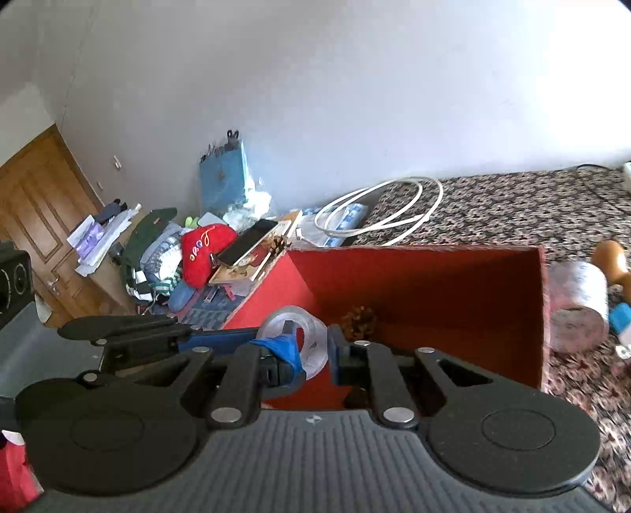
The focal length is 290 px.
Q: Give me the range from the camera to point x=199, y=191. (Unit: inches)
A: Its depth is about 43.1 in.
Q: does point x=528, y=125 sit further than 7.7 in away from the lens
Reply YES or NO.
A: YES
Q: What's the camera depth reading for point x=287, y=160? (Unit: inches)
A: The depth is 31.3 in.
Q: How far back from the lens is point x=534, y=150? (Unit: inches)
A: The depth is 17.5 in.
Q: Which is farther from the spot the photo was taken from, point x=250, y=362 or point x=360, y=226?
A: Probably point x=360, y=226.
